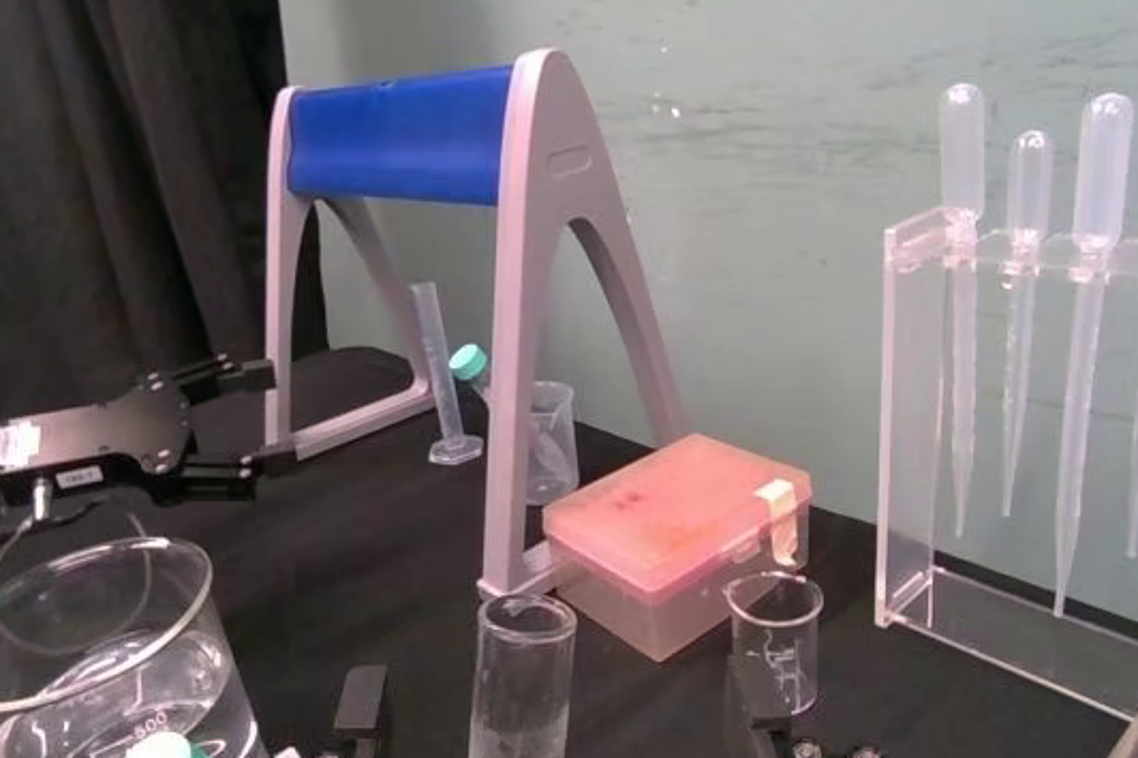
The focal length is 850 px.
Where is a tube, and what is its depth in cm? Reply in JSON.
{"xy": [518, 722], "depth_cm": 14.7}
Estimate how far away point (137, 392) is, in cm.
46.8
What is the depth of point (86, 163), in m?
1.017
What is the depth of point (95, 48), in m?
0.980
